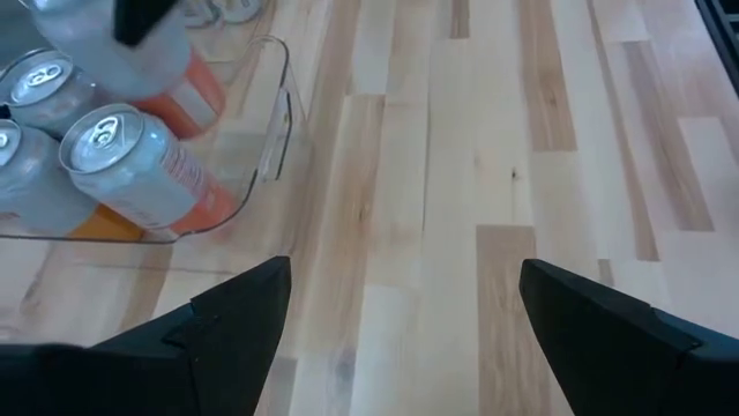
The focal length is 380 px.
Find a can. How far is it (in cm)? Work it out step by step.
Pixel: (132, 168)
Endpoints: (112, 207), (179, 144)
Size in the image = √((179 - 112)² + (207 - 144)²) = 92 px
Real size ≈ 6.0 cm
Depth = focal length · real size / size in the image = 380 · 6.0 / 92 = 24.8 cm
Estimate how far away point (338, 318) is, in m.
0.293
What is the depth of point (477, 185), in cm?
33.0
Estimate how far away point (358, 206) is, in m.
0.337
